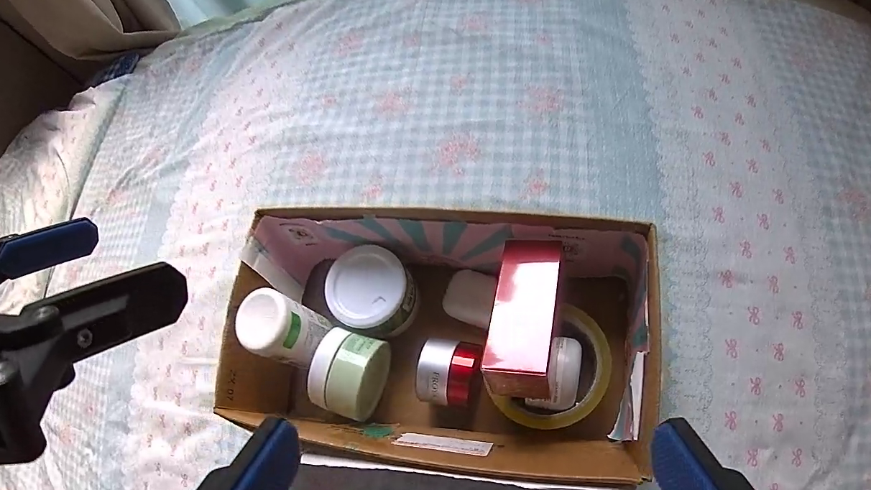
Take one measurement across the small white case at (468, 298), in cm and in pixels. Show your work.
True span ≈ 4.3 cm
Edge pixels: (463, 322), (476, 271)
Span in the image = √((476 − 463)² + (322 − 271)²) = 53 px
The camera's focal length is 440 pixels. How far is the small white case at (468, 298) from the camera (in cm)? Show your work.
Depth = focal length × true span / span in the image = 440 × 4.3 / 53 = 35.7 cm
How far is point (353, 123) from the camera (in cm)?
45.7
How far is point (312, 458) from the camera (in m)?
0.272
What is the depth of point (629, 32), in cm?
42.2
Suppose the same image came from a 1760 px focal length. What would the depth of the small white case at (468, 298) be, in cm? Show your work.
Depth = focal length × true span / span in the image = 1760 × 4.3 / 53 = 142.8 cm
